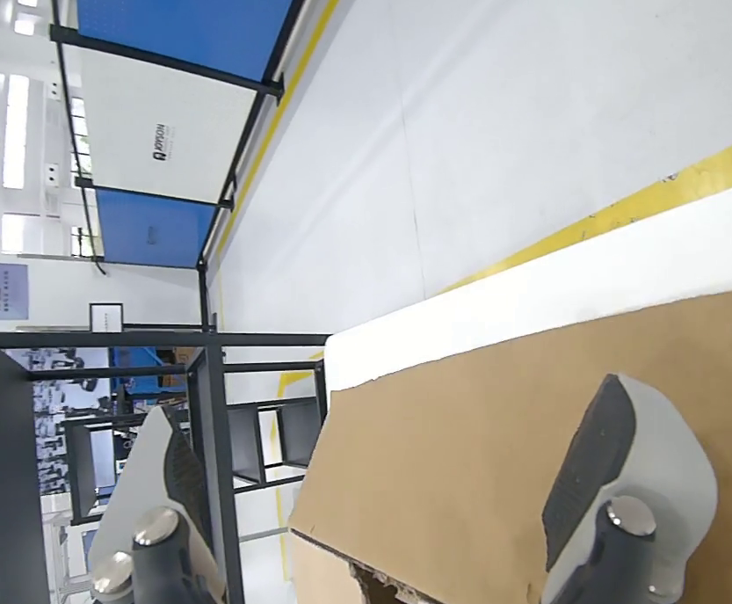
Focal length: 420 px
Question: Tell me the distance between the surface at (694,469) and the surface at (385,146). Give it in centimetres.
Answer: 177.3

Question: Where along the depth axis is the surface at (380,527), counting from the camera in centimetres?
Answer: 20.3

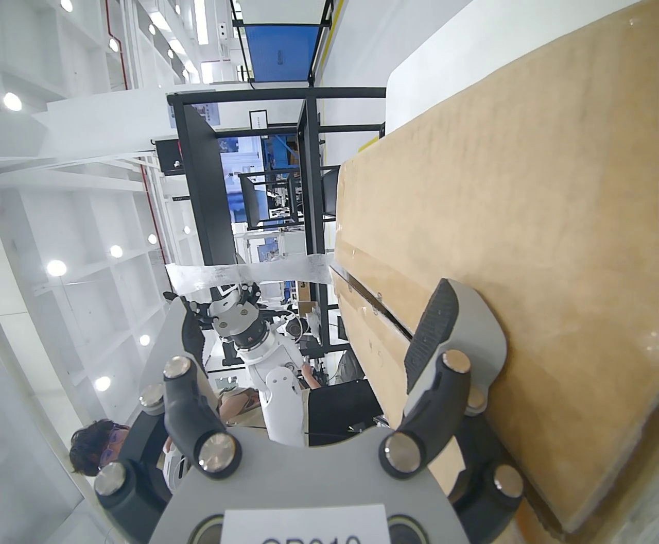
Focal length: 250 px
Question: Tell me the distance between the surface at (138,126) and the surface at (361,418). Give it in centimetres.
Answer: 327.3

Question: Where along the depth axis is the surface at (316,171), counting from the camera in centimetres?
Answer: 68.0

